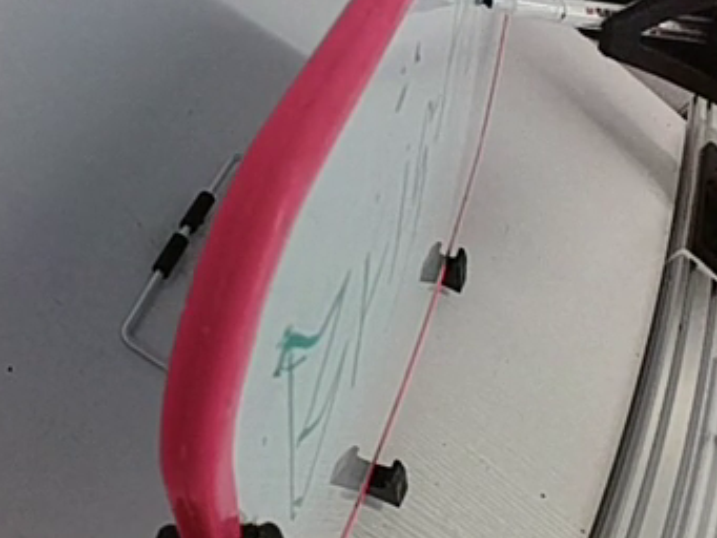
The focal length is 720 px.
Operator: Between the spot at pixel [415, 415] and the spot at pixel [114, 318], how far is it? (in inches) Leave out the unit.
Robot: 7.0
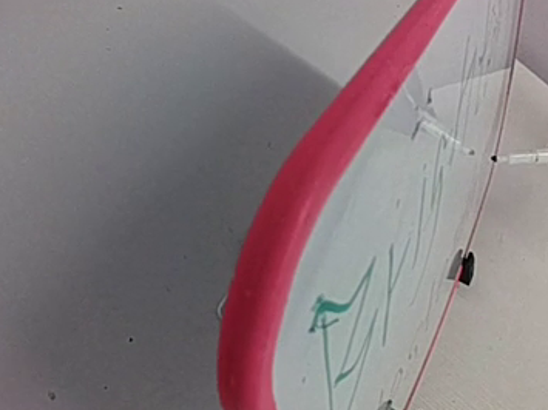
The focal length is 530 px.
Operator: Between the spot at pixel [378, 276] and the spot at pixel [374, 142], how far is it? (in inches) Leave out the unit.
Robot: 1.7
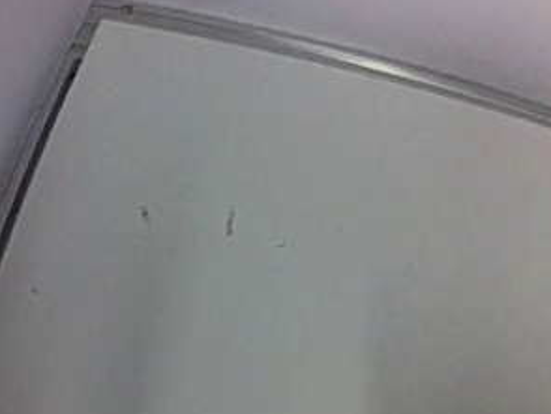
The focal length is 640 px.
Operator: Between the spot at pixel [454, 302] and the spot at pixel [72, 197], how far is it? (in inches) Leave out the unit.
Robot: 11.7
